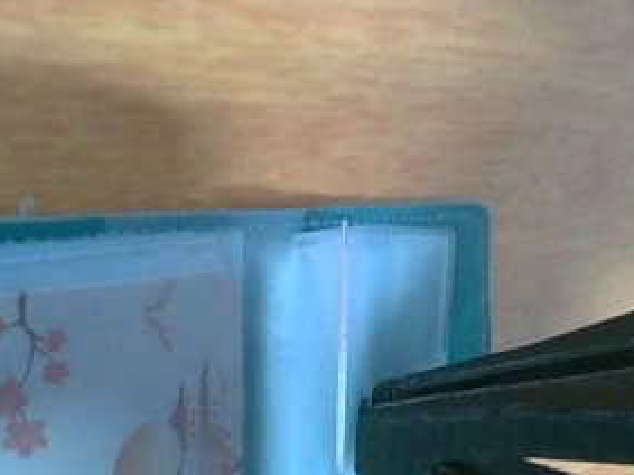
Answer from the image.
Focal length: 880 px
### Work out how far the surface at (x=211, y=3) is from the camera's viewpoint.
Around 0.151 m

### Check which of the surface at (x=281, y=175) and the surface at (x=471, y=193) is farther from the camera.
The surface at (x=471, y=193)

### farther from camera: the surface at (x=379, y=346) or the surface at (x=202, y=227)?
The surface at (x=379, y=346)

### Tell me the distance from the viewpoint to the thin credit card at (x=343, y=357).
Around 0.162 m

### I need the actual distance from the surface at (x=379, y=346) to the surface at (x=471, y=193), not the on-screen one.
Around 0.052 m

